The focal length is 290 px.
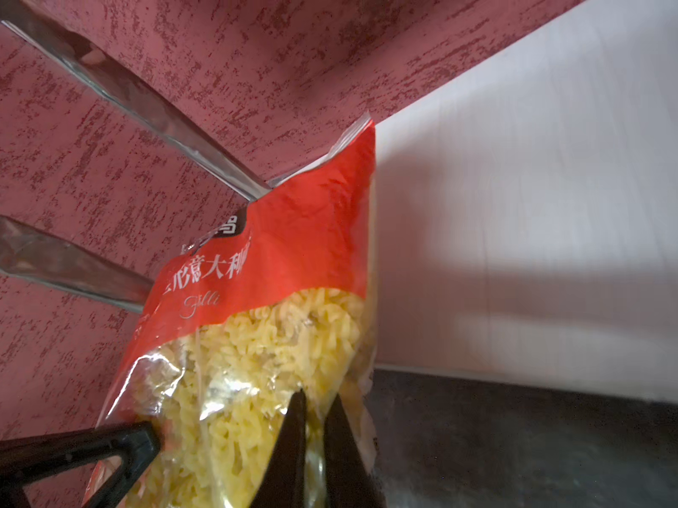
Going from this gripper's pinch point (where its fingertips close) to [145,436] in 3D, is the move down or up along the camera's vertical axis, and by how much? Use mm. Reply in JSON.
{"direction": "down", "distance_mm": 32}

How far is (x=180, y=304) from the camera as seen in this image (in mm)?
139

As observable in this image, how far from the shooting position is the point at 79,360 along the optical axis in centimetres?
44.4

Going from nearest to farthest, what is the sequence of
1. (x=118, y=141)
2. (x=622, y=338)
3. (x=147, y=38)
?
(x=622, y=338) → (x=147, y=38) → (x=118, y=141)

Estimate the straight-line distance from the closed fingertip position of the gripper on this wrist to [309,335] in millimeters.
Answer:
22

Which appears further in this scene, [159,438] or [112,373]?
[112,373]

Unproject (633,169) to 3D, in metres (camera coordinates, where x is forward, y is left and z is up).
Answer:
(0.127, -0.117, 0.032)

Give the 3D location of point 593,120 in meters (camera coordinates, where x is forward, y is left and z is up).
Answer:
(0.144, -0.117, 0.058)

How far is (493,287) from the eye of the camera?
14.1 centimetres

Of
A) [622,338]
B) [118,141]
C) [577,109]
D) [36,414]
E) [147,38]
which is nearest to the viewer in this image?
[622,338]

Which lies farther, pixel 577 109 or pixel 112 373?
pixel 112 373

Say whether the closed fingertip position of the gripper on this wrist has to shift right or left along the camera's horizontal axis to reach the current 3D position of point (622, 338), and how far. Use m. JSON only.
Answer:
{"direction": "right", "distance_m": 0.106}

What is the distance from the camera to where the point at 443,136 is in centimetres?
20.4

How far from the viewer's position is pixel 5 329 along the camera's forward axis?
0.382 m

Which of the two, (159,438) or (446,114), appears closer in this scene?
(159,438)

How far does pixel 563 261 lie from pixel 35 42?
389 millimetres

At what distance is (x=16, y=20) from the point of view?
19.7cm

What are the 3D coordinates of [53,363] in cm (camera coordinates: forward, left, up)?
(42.1, 46.4, -16.7)

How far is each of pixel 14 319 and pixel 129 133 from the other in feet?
1.135

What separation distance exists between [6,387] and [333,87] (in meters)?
0.625

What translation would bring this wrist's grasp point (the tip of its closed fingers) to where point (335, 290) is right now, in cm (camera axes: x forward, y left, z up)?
(0.6, -0.9, 3.6)

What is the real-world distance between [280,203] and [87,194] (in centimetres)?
52.7

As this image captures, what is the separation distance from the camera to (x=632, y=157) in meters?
0.129

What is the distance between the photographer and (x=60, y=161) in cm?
43.1

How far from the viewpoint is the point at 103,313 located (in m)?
0.469

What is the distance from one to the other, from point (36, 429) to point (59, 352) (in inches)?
4.29

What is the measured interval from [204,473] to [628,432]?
18.6 cm
